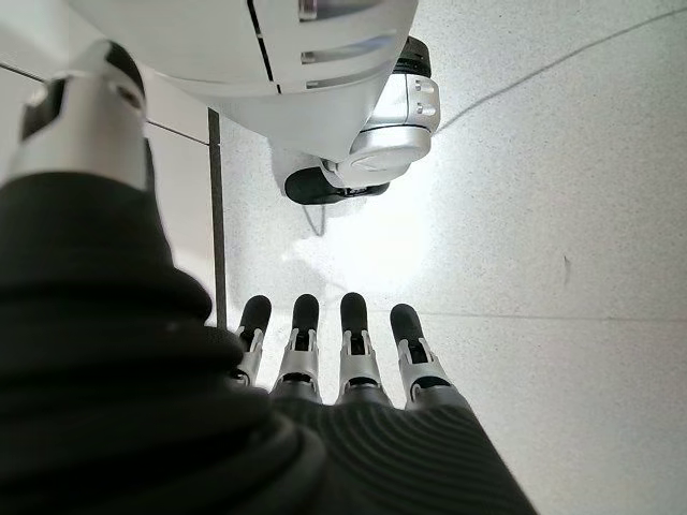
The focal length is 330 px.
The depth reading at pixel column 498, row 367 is 62.4cm.
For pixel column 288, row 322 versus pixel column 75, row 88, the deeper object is pixel column 288, row 322.
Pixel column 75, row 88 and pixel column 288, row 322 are 60.4cm apart.
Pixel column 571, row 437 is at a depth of 63.0cm.
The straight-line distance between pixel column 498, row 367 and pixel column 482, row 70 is 52.2cm.
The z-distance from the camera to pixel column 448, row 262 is 60.8cm.
